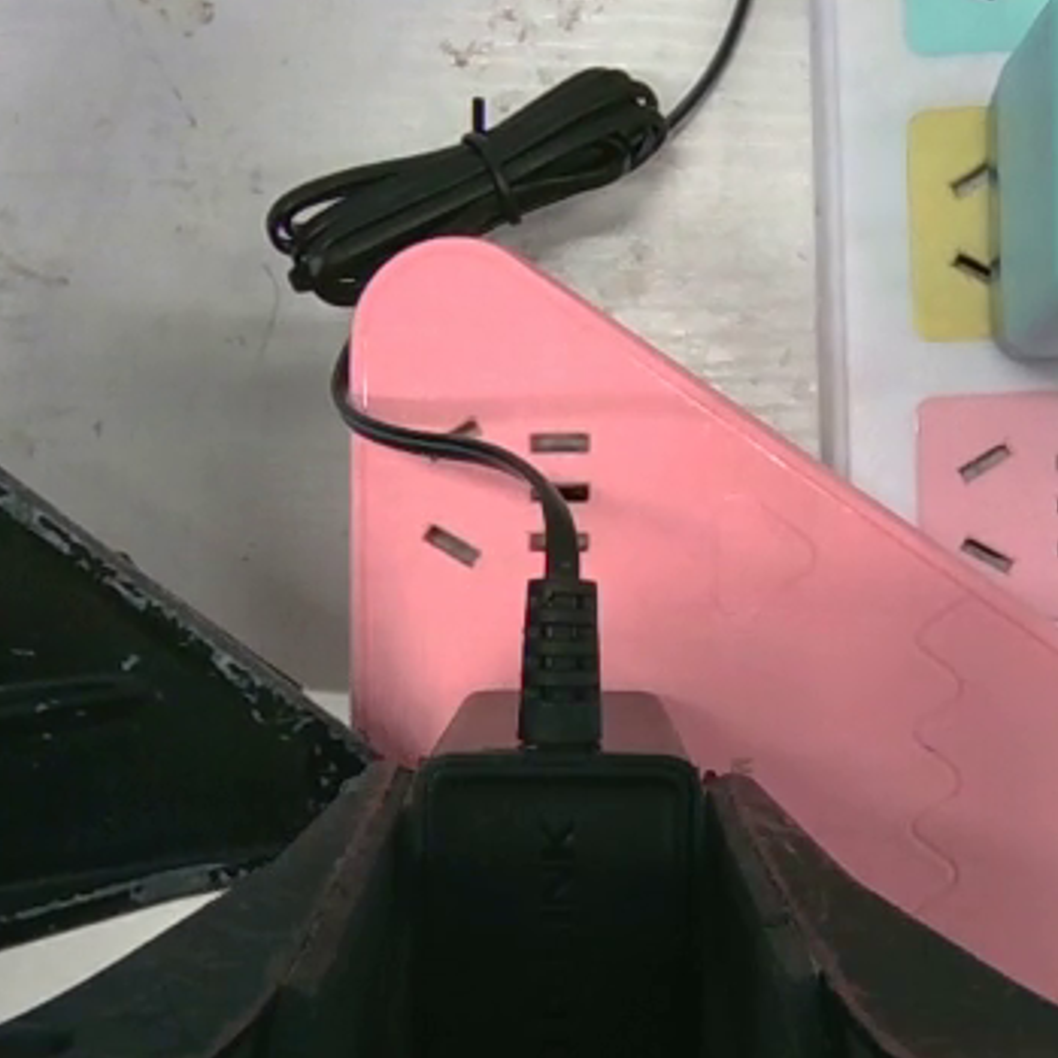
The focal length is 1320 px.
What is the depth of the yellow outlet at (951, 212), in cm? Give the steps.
Actual size ~ 3.4 cm
Opposite edges: (948, 111), (955, 341)
Size in pixels = sqrt((955 - 948)**2 + (341 - 111)**2) = 230 px
Distance from the camera = focal length * actual size / size in pixels = 1320 * 3.4 / 230 = 19.5 cm
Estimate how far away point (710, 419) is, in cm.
16.9
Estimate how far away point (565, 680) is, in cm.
14.4
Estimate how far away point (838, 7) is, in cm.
19.5
